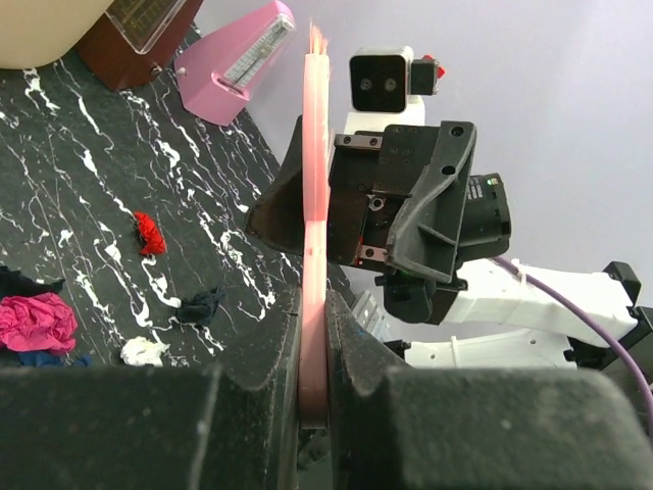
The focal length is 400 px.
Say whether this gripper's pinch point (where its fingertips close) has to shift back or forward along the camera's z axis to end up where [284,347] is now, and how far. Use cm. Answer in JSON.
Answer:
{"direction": "back", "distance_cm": 6.0}

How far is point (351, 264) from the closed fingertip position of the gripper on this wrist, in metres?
0.120

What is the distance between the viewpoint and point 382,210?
0.276 meters

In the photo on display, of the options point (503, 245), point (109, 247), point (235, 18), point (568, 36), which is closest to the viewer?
point (503, 245)

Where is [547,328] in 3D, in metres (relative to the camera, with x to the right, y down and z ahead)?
(0.234, 0.082, 0.405)

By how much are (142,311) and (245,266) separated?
185mm

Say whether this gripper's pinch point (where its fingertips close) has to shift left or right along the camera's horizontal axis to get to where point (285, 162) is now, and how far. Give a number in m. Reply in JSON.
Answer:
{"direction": "left", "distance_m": 0.020}

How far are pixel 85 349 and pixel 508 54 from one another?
69.4cm

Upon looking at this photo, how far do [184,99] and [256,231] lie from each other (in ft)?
1.623

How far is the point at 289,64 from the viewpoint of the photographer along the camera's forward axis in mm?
741

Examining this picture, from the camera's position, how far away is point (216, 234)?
561 mm

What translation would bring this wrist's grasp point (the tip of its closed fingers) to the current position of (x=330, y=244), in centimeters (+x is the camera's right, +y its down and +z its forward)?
(0.9, -2.1, 12.1)

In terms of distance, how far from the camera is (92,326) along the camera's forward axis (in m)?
0.372

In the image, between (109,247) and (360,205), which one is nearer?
(360,205)

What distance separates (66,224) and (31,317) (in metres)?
0.119

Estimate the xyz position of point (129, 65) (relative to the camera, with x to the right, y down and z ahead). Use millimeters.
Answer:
(-236, -226, 491)

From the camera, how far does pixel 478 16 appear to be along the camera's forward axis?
2.019 ft

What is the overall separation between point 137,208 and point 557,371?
0.497 metres

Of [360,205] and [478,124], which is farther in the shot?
[478,124]

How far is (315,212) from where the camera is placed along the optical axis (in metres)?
0.157

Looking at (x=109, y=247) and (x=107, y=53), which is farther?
(x=107, y=53)

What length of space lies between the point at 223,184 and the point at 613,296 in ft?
1.696

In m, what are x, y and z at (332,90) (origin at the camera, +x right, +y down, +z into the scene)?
(0.024, -0.289, 0.729)

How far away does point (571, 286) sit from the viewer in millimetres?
394

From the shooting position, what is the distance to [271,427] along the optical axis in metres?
0.062

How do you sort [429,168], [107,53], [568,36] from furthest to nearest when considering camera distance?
[568,36] → [107,53] → [429,168]

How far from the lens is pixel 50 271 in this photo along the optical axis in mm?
363
